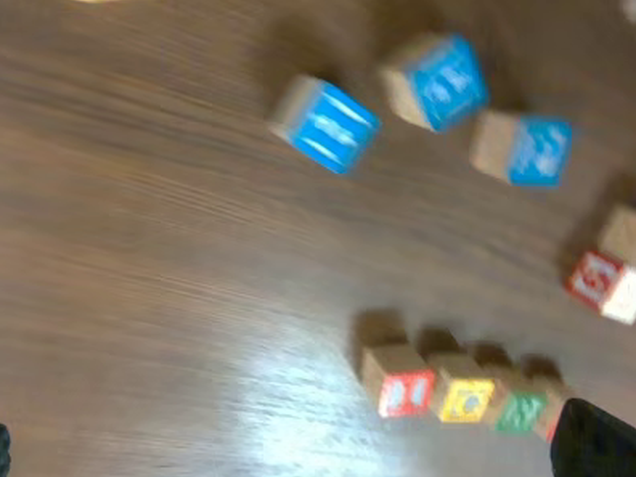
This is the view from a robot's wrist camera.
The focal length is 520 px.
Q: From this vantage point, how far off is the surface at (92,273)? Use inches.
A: 9.9in
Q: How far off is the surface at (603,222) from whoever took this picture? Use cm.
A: 34.8cm
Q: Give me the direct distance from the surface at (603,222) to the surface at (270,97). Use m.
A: 0.232m
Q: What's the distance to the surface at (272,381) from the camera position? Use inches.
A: 12.3in
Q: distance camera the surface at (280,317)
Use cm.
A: 29.6cm
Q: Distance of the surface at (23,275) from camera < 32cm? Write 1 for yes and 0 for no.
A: 1
